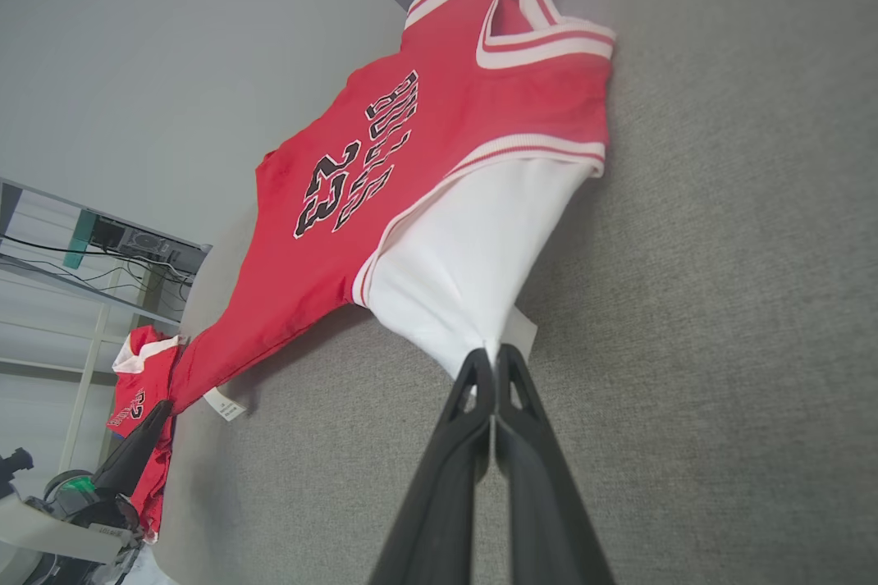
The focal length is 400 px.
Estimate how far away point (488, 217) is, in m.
0.149
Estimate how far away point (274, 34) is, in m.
0.578
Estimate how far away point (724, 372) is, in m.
0.129
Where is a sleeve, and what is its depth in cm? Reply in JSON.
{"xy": [464, 274], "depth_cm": 14.1}
